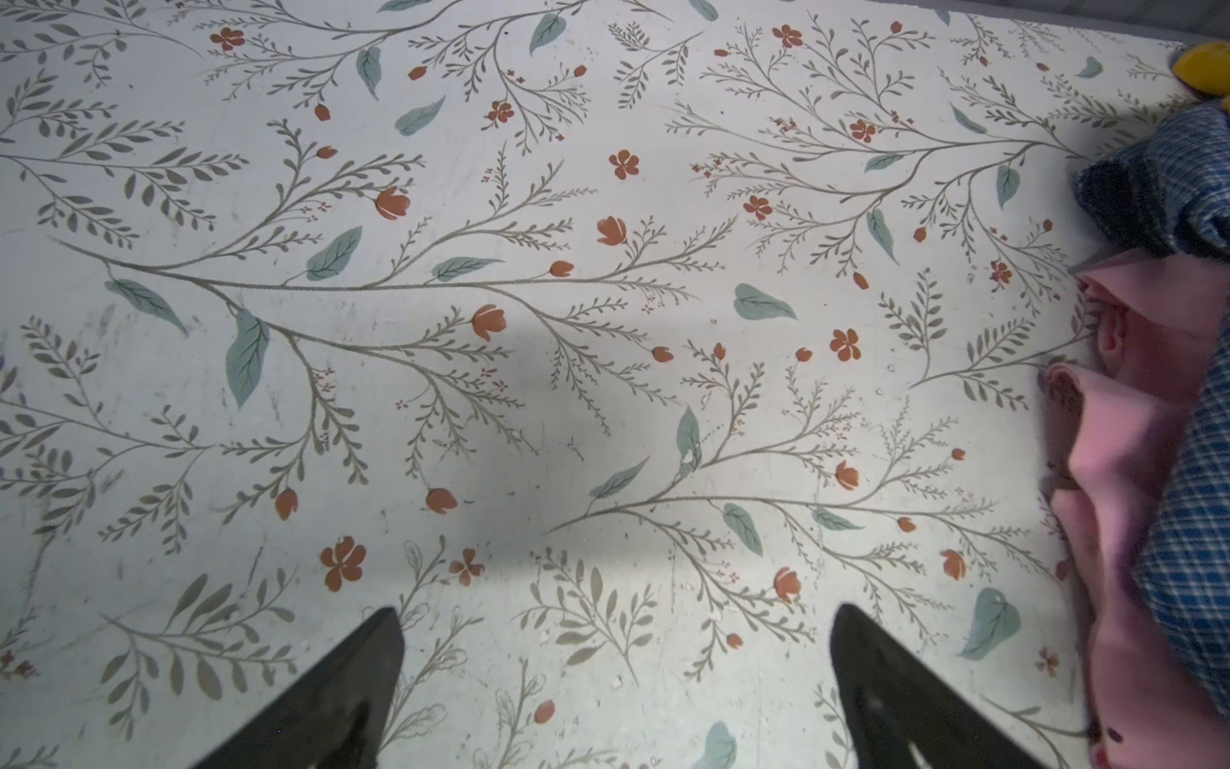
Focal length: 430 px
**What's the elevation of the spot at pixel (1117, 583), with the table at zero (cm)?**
Its height is 2.0 cm.

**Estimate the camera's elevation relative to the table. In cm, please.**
It's 18.4 cm up.

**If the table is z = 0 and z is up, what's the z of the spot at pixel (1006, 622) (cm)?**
Its height is 0.0 cm.

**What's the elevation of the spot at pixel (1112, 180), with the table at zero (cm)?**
It's 1.6 cm up.

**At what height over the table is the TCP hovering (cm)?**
The tips are 7.9 cm up.

